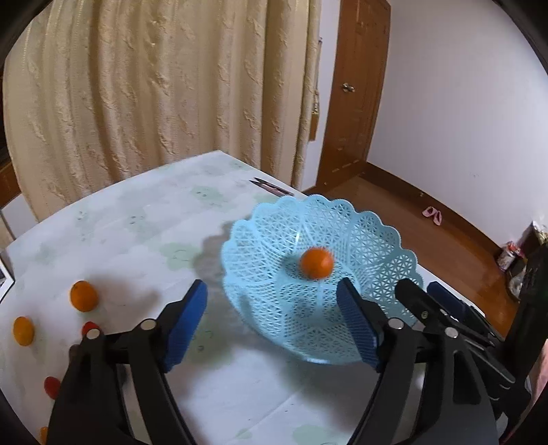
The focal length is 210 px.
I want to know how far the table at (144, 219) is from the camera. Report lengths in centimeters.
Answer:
The camera is 30.2 centimetres from the table at (144, 219).
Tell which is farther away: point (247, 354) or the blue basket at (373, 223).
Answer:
The blue basket at (373, 223) is the more distant one.
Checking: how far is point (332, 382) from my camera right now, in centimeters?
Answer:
The camera is 14.8 centimetres from point (332, 382).
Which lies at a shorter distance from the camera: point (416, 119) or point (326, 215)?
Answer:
Point (326, 215) is in front.
